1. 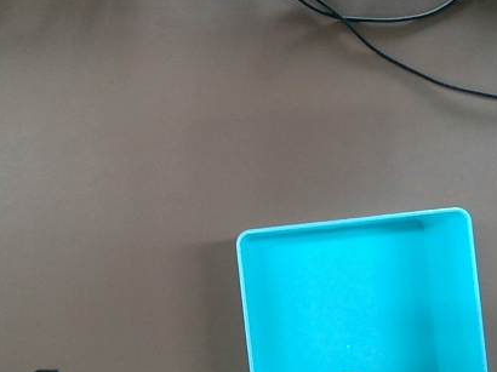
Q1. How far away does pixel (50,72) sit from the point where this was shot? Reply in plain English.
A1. From the viewpoint of this photo, pixel (50,72) is 23.3 inches away.

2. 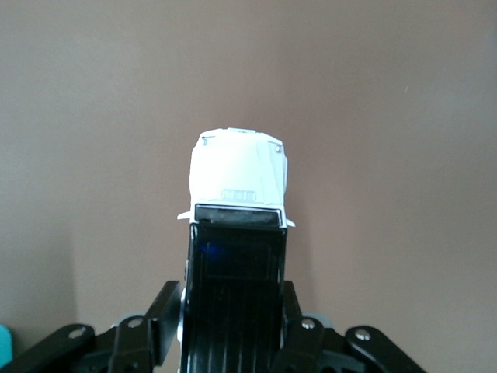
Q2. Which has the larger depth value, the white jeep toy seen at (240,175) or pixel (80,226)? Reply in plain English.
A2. Ranking the white jeep toy seen at (240,175) and pixel (80,226) by depth, the farther comes out as pixel (80,226).

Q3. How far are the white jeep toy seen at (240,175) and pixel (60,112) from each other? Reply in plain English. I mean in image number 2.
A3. Pixel (60,112) lies at a distance from the white jeep toy seen at (240,175) of about 7.9 inches.

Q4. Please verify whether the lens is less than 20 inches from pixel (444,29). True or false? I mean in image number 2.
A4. True.

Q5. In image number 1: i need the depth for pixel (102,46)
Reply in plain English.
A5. From the lens, pixel (102,46) is about 23.5 inches away.

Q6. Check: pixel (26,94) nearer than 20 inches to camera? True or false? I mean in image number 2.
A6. True.

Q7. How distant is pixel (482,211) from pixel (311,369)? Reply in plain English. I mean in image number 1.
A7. Pixel (482,211) lies at a distance from pixel (311,369) of about 11.4 inches.

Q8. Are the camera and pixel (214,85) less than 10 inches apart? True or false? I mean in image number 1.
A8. False.

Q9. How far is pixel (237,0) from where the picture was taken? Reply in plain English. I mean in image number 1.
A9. From where the picture was taken, pixel (237,0) is about 23.8 inches away.

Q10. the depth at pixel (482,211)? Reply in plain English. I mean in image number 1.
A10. Pixel (482,211) has a depth from the camera of 23.3 inches.

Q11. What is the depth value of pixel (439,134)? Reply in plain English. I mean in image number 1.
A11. The camera depth at pixel (439,134) is 23.6 inches.

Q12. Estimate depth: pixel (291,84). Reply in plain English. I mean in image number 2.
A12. Pixel (291,84) appears at a camera distance of 11.0 inches.

